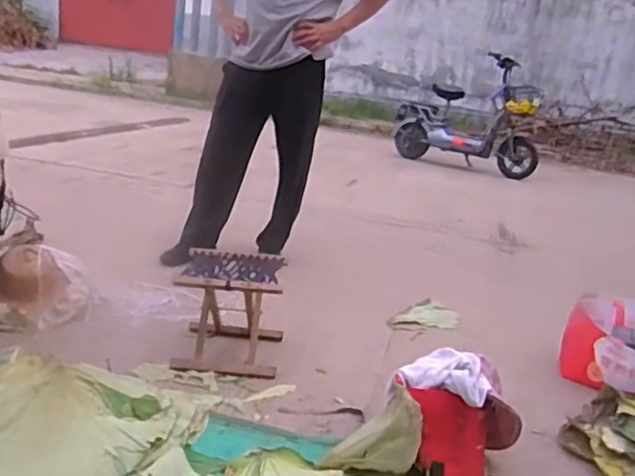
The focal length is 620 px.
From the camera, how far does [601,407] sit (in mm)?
1761

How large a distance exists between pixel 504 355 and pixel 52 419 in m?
1.42

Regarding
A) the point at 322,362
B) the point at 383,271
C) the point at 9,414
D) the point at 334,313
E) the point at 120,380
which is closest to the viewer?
the point at 9,414

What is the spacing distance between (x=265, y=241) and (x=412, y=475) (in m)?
1.42

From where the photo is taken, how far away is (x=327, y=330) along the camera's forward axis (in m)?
2.14

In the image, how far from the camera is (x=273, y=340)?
1955 mm

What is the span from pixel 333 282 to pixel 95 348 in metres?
0.91

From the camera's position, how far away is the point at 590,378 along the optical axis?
1915 millimetres

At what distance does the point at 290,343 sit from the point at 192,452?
629 millimetres

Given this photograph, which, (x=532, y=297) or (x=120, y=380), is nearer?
(x=120, y=380)

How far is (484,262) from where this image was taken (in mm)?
2606

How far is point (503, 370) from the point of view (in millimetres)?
2038

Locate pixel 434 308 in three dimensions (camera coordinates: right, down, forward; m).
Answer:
(0.438, 0.262, 2.327)

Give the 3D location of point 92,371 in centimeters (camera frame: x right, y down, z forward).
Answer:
(-54.6, 32.4, 151.1)

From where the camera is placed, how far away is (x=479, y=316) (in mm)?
2287

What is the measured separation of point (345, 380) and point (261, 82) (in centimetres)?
122.4

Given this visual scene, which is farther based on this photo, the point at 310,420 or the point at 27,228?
the point at 27,228

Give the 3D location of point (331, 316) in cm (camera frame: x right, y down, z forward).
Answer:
(4.9, 28.4, 224.1)

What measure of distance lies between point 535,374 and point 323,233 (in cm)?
102.5

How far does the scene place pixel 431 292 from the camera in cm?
242.3

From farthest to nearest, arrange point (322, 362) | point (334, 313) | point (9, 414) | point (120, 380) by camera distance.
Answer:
point (334, 313)
point (322, 362)
point (120, 380)
point (9, 414)

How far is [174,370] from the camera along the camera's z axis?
1802 mm
